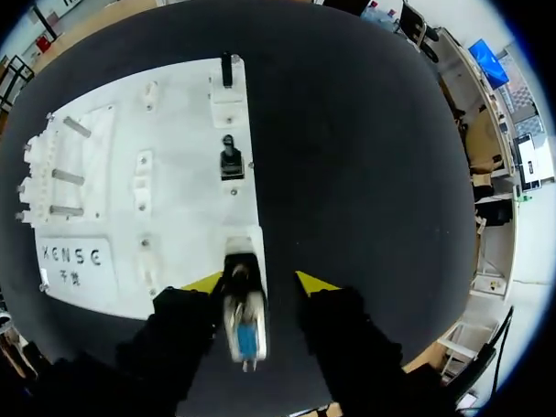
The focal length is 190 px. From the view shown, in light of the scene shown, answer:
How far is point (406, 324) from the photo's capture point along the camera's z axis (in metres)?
0.186

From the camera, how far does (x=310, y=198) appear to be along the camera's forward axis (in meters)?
0.169

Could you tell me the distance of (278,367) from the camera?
0.491ft

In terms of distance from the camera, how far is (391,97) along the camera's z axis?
0.683ft

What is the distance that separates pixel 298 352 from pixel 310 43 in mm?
371

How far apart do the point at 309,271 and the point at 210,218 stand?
0.312 feet

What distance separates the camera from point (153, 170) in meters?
0.136

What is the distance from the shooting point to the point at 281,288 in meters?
0.157

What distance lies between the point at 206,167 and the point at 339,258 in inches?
5.55

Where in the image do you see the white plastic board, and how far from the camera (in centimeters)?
(182, 112), 14.4 centimeters

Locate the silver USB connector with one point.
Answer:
(244, 329)

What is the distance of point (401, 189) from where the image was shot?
194mm

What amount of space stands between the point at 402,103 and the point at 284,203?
0.241 m

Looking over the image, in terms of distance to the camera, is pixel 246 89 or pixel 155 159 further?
pixel 246 89

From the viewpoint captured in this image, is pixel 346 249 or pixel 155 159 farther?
pixel 346 249

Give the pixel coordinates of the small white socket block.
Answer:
(244,243)

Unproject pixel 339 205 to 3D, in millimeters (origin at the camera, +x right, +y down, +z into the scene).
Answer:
(57, -3, 174)

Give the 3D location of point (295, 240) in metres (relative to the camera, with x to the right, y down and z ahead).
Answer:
(0.015, 0.027, 0.163)

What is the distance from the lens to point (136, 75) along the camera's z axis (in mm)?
134

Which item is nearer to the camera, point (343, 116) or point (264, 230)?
point (264, 230)
